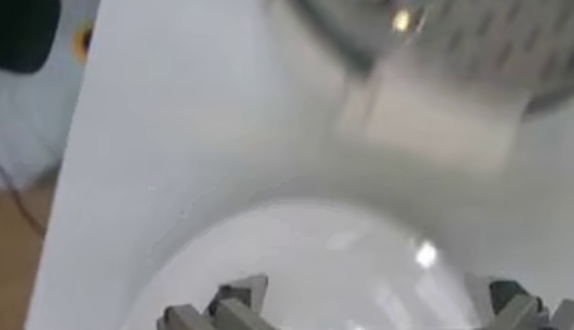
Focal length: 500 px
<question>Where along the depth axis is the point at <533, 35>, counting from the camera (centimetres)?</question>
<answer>I'd estimate 31.1 centimetres.</answer>
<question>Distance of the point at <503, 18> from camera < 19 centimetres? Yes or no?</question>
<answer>No</answer>
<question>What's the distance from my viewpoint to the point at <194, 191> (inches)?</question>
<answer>It's roughly 17.1 inches from the lens.</answer>
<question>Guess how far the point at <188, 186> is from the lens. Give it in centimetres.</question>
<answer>43.4 centimetres or so.</answer>
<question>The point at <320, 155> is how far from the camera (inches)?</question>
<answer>17.4 inches from the camera.</answer>
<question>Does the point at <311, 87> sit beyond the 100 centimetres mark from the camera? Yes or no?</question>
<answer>No</answer>
